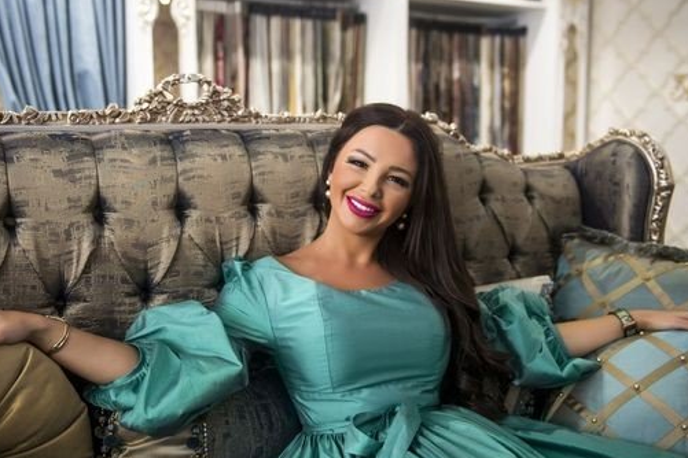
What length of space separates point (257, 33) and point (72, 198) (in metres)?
1.36

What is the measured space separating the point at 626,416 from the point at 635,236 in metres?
0.68

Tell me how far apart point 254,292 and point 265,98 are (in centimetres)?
130

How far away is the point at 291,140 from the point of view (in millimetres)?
1593

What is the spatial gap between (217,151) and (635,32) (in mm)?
2170

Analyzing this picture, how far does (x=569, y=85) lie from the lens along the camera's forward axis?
10.3 ft

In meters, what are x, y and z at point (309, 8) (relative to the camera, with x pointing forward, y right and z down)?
(2.62, -0.12, -0.76)

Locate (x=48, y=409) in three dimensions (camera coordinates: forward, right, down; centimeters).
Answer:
(106, -42, 26)

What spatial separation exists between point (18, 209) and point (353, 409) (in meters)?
0.68

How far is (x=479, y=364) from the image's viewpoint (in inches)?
58.5

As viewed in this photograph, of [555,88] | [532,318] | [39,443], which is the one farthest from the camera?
[555,88]

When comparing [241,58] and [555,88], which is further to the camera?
[555,88]

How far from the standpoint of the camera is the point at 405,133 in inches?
58.7

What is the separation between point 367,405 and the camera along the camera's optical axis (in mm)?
1334

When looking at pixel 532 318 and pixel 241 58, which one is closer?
pixel 532 318

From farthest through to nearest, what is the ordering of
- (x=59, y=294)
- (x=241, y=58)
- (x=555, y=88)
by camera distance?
(x=555, y=88) → (x=241, y=58) → (x=59, y=294)

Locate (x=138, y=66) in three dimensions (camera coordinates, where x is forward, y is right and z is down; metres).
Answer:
(2.24, -0.61, -0.49)

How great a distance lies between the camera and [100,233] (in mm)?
1355

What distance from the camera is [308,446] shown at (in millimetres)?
1304

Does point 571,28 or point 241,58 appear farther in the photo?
point 571,28

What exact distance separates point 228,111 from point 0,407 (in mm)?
838

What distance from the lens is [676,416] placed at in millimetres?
1350

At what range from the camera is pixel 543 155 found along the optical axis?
2.12m
